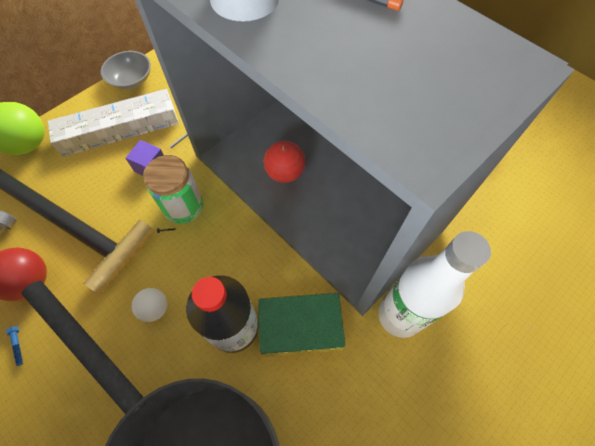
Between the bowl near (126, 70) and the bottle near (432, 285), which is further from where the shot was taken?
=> The bowl.
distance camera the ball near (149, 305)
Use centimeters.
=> It's roughly 47.7 centimeters from the lens.
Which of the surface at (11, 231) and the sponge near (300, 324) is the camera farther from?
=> That would be the surface at (11, 231).
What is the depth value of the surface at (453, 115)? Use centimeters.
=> It's about 28.0 centimeters away.
